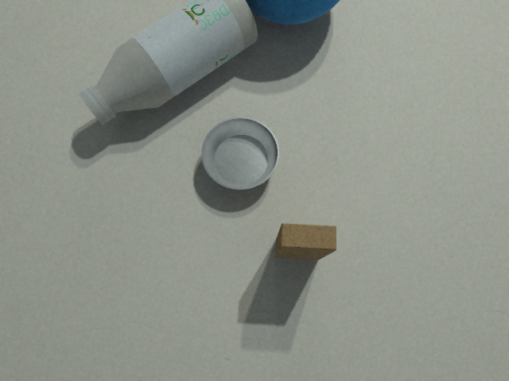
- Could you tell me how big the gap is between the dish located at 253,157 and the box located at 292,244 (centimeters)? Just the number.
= 4.1
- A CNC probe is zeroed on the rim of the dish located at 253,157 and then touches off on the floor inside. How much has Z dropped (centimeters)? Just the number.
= 1.7
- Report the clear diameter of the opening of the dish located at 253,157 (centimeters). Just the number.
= 6.0
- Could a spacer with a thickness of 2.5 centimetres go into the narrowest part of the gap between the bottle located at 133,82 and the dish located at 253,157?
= Yep
